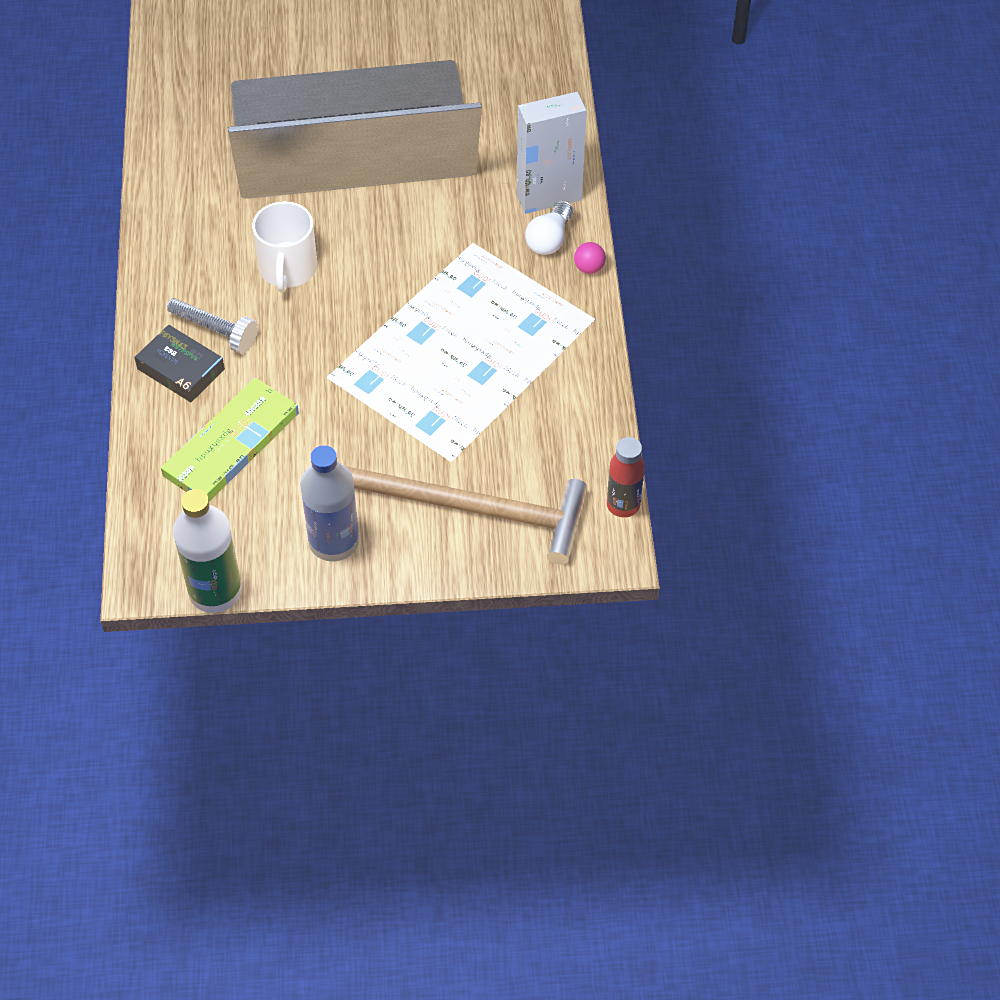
depth reading for the ball at column 589, row 257:
2.60 m.
est. distance the bottle at column 206, row 554 to the ball at column 589, row 257:
0.70 m.
the box at column 550, row 151 camera depth:
2.61 m.
the spot at pixel column 401, row 403 depth:
2.51 m.
the spot at pixel column 264, row 78 → the box at column 550, row 151 length:
0.48 m.
measured depth of the bottle at column 206, row 554:
2.23 m.
the spot at pixel column 264, row 78 camera depth:
2.82 m.
viewer distance to the spot at pixel column 799, row 574:
3.33 m.
